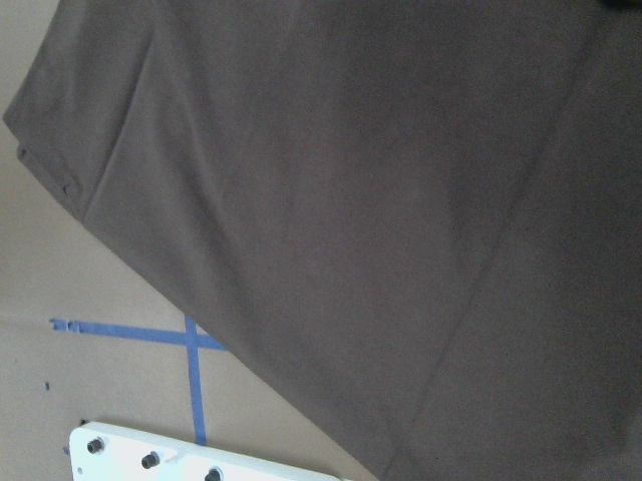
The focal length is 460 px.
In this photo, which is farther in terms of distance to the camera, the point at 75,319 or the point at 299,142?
the point at 75,319

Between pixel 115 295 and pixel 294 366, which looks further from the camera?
pixel 115 295

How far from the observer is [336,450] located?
0.969 ft

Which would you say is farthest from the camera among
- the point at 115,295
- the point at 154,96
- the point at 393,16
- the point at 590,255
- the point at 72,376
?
the point at 72,376

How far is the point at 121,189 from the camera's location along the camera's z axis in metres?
0.347

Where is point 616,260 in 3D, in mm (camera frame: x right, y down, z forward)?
(139, 10, 219)

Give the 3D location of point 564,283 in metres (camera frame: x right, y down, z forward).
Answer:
(0.119, 0.022, 0.229)

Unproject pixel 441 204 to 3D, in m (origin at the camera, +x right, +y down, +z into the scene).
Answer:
(0.065, -0.018, 0.250)

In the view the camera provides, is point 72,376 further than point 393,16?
Yes

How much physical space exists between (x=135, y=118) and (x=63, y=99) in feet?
0.257

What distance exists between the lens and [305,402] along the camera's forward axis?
0.969ft

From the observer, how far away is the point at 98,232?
360mm

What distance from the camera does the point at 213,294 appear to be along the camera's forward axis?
318 mm

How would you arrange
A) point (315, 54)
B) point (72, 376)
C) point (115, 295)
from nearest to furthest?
point (315, 54) → point (115, 295) → point (72, 376)

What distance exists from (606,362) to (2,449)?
0.533 m

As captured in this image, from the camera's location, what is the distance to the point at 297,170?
0.935ft

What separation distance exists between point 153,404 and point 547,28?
14.11 inches

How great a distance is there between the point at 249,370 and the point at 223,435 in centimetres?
5.7

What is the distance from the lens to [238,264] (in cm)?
30.8

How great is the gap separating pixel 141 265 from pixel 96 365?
0.108 metres

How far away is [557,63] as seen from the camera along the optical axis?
0.221 m

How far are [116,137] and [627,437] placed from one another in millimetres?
368

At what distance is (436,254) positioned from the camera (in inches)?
9.99
